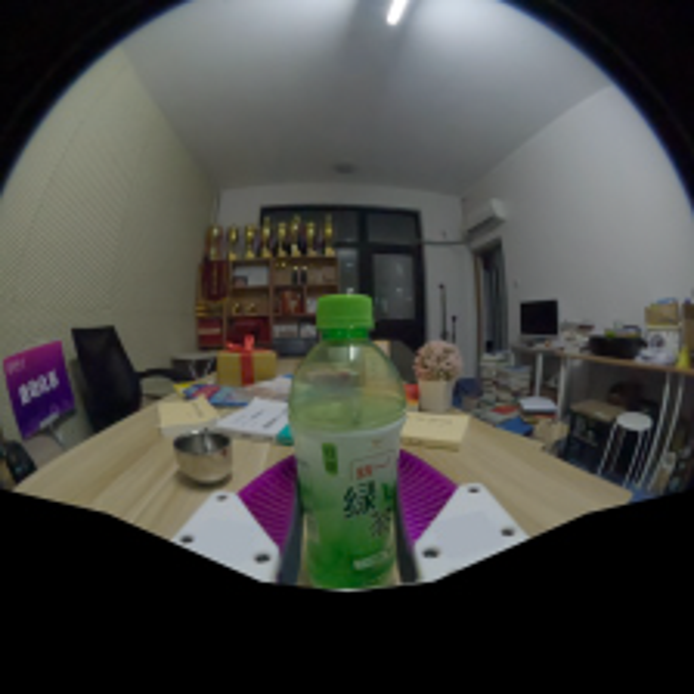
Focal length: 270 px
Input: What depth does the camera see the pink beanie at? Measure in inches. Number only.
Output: pink beanie not visible
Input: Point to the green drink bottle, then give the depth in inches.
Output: column 348, row 435, 3.7 inches
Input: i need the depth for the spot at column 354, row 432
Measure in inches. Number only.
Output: 3.7
